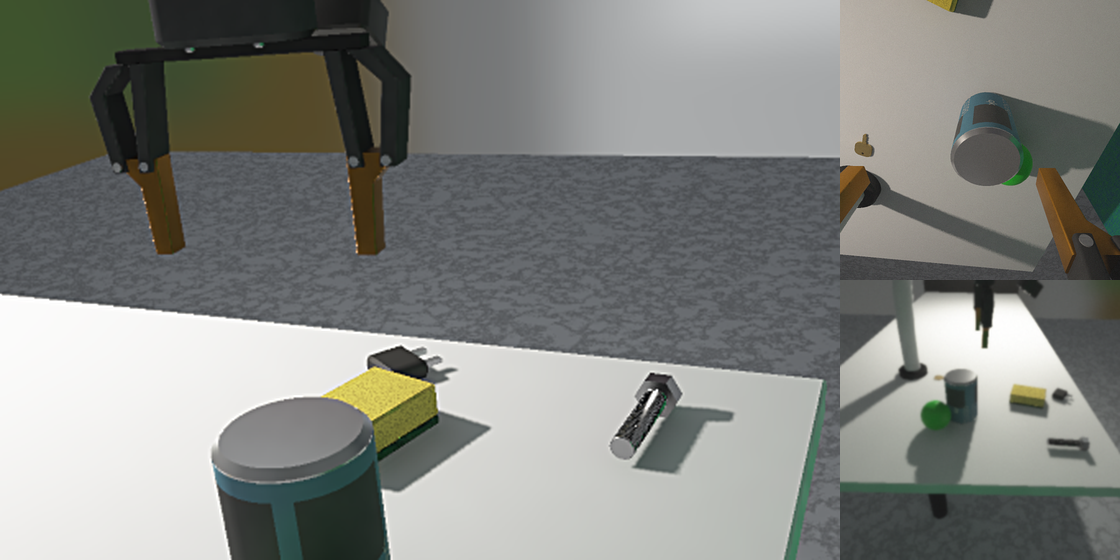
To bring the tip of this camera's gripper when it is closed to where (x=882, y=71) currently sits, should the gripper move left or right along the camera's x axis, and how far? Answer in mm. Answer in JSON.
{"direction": "left", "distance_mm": 112}

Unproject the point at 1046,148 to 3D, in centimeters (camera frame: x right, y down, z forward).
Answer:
(10.8, 1.3, 31.7)

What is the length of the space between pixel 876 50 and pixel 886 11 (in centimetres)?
4.6

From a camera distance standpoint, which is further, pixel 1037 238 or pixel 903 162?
pixel 1037 238

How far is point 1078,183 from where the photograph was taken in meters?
0.356

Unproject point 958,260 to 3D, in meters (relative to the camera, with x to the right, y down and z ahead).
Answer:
(-0.056, 0.309, 0.502)

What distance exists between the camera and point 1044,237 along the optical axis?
0.445 meters

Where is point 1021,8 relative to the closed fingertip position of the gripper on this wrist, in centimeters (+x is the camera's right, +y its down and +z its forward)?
(6.2, -16.8, 10.8)

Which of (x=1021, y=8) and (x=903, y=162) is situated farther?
(x=903, y=162)

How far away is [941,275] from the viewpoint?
2.360 m

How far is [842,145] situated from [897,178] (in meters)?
0.104

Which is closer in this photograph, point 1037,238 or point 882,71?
point 882,71

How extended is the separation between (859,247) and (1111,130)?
0.597m

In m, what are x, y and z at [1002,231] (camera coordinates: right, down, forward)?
(0.050, 0.205, 0.436)

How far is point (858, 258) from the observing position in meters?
2.182

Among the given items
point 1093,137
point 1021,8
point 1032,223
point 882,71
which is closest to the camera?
point 1021,8

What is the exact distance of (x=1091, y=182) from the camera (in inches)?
31.80

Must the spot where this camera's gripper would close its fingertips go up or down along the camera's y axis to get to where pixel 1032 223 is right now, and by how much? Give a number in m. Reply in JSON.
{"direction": "down", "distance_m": 0.158}

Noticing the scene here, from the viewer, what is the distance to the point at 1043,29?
22.9 cm

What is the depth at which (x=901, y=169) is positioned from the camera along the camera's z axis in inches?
13.57

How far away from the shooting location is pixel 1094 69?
252mm

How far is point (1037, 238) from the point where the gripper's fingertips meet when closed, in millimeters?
422

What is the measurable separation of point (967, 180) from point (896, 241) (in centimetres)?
37.0

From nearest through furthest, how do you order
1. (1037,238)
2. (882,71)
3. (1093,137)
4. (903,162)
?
(882,71)
(1093,137)
(903,162)
(1037,238)

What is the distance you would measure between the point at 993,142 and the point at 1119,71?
0.668 feet

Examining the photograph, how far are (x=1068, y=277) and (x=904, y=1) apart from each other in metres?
0.276

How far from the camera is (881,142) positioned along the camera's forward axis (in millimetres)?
315
